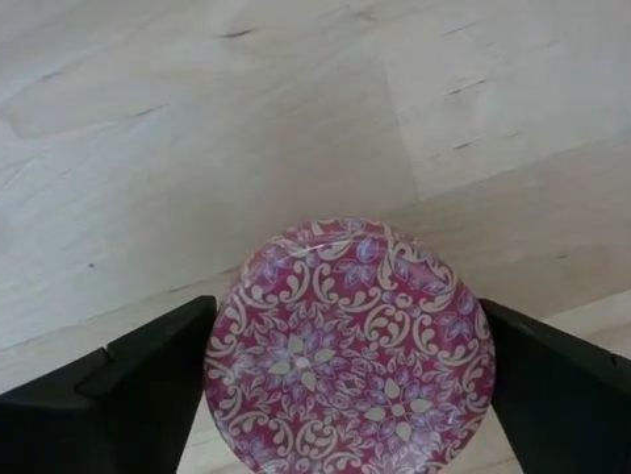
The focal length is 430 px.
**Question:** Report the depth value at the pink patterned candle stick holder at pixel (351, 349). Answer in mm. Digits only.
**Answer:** 87

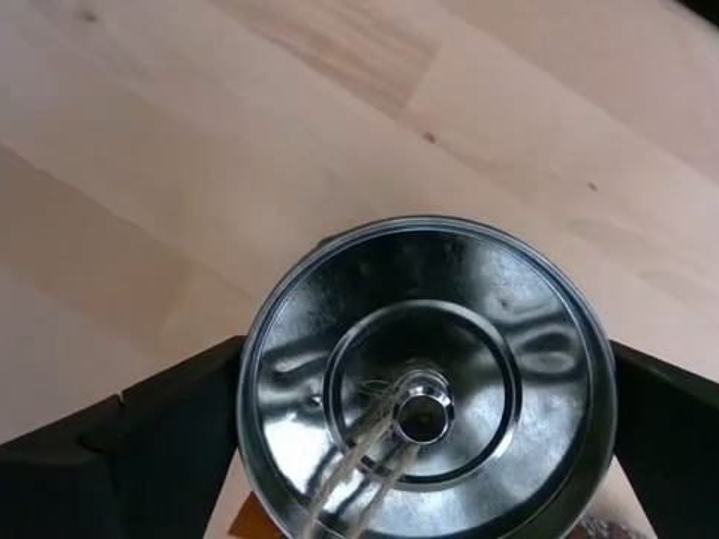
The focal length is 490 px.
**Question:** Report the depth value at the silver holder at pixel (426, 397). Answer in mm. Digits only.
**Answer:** 88

